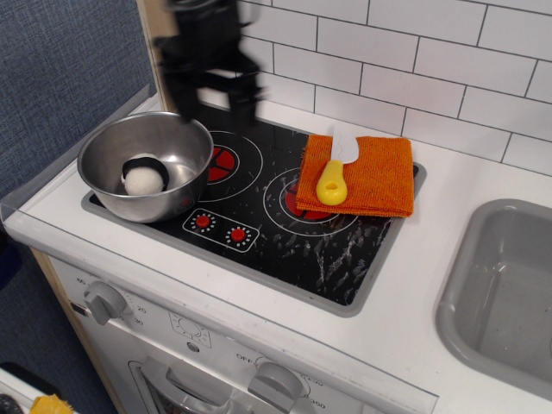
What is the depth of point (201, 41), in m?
0.375
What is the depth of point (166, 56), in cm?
42.3
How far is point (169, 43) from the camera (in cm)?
41.5
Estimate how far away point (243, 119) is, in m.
0.406
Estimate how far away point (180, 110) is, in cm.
44.4
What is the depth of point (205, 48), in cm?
38.0
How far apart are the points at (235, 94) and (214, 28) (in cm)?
4.9
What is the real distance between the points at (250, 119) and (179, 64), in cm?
7.3
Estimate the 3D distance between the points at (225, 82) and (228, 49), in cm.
2.5
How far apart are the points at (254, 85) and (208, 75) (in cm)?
4.5
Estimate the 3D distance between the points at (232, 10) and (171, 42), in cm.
5.9
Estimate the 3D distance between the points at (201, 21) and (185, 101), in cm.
9.3
